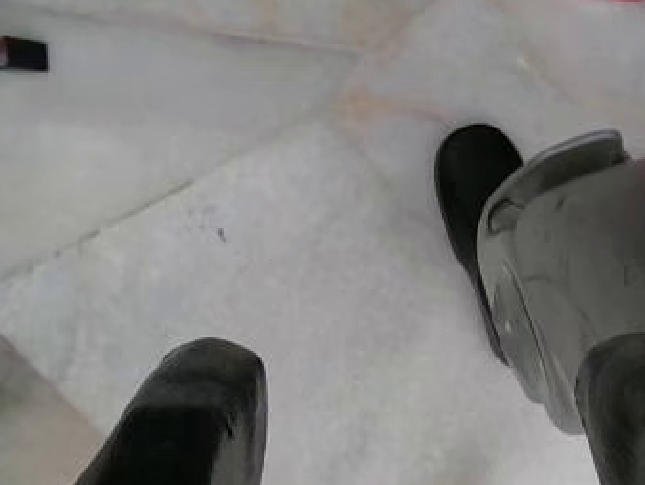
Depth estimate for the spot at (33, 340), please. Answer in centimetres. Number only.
64.9
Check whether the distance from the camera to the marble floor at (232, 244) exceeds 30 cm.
Yes
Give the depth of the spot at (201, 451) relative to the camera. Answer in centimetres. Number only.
7.0
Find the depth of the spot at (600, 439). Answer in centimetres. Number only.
9.6
